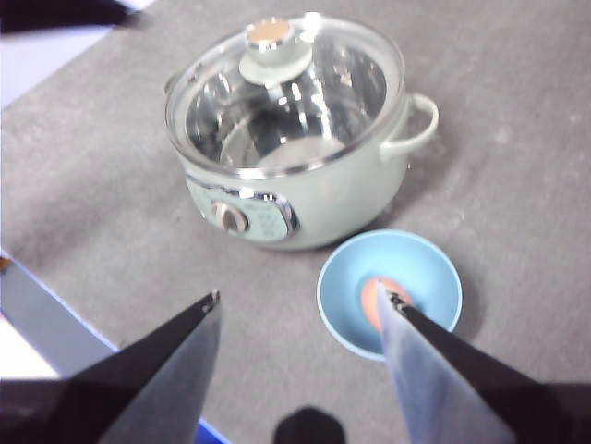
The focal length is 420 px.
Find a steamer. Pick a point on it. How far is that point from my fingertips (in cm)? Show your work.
Where the fingertips would meet: pixel (302, 301), depth ≈ 13.4 cm
Steamer: pixel (305, 199), depth ≈ 36.4 cm
Forward = object depth - fingertip depth = 36.4 - 13.4 = 23.0 cm
Right of the fingertips ≈ 0.2 cm
Down from the fingertips ≈ -4.5 cm
Distance = sqrt(forward^2 + right^2 + down^2) = sqrt(23.0^2 + 0.2^2 + (-4.5)^2) = 23.4 cm
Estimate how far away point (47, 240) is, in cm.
53.2
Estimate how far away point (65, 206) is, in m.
0.56
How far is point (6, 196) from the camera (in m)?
0.60
